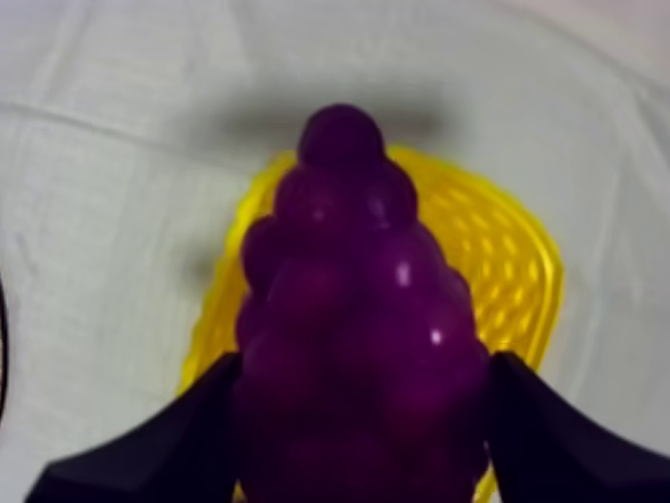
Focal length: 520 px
Input: Does the gap between the lens and the spot at (174, 54) exceed 51 centimetres?
Output: No
Input: Depth to the spot at (491, 67), please. Answer in centimeters.
Output: About 35.5 centimetres
Input: Guess how far the spot at (397, 292) is from the lens. Answer in centimeters.
Output: About 11.5 centimetres
Input: Does the spot at (504, 261) or the spot at (391, 105) sit farther from the camera?
Output: The spot at (391, 105)
Input: How far is the spot at (427, 96) from the spot at (667, 420)? Answer in centimeters.
Output: About 34.9 centimetres
Input: does the spot at (427, 96) sit further than 20 centimetres away from the lens
Output: Yes
Input: i need the depth for the spot at (667, 420)
Answer in centimeters.
Output: About 37.5 centimetres
